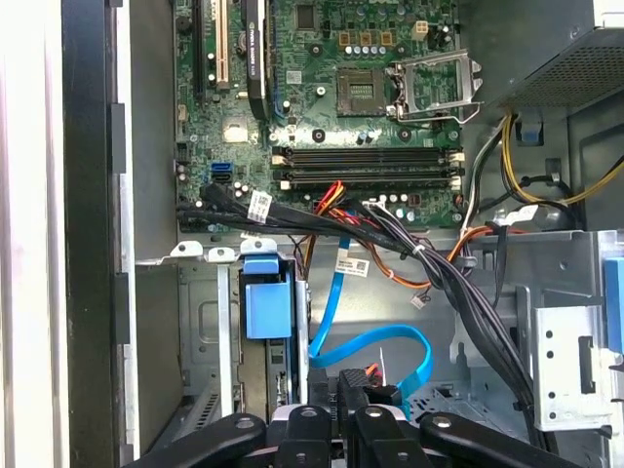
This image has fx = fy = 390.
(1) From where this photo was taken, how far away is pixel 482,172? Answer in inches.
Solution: 13.6 inches
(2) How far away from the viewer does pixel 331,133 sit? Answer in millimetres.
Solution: 331 millimetres
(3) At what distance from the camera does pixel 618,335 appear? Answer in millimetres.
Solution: 182 millimetres
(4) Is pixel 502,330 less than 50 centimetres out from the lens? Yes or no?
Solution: yes
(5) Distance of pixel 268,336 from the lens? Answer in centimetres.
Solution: 18.4 centimetres
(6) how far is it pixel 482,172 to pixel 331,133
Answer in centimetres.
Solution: 14.0 centimetres
